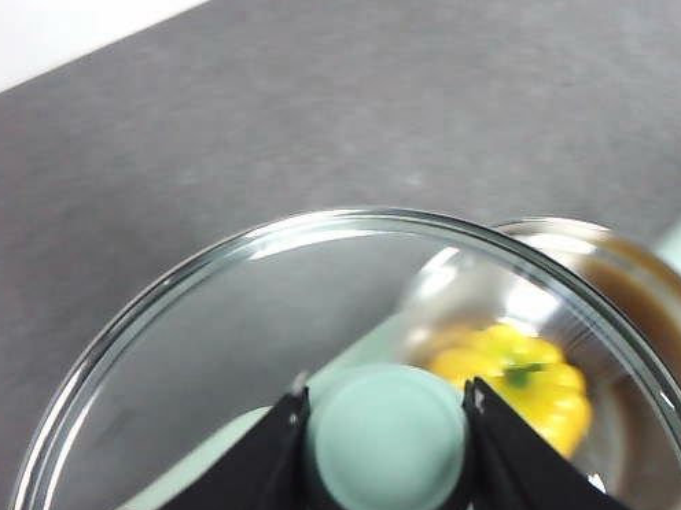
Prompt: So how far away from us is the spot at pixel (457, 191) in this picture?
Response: That's 19.2 inches.

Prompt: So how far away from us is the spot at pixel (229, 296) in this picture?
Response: That's 6.5 inches.

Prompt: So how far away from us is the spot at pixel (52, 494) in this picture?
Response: That's 5.6 inches.

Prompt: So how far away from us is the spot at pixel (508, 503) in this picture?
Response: That's 3.4 inches.

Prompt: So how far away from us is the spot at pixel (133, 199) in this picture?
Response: That's 18.8 inches.

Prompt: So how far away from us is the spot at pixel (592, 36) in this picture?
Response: That's 23.4 inches.

